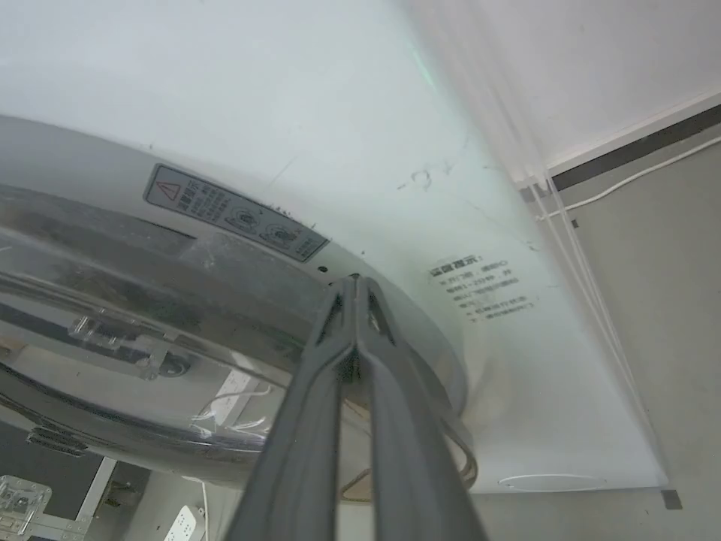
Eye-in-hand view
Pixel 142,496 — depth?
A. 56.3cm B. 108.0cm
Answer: B. 108.0cm
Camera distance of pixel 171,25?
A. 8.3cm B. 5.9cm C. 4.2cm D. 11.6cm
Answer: A. 8.3cm
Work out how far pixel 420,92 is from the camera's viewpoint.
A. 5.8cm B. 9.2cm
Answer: B. 9.2cm
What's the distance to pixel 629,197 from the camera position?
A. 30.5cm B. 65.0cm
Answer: B. 65.0cm
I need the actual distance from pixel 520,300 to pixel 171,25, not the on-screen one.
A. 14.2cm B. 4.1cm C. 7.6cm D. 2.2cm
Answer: A. 14.2cm
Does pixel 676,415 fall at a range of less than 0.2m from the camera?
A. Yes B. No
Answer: B. No
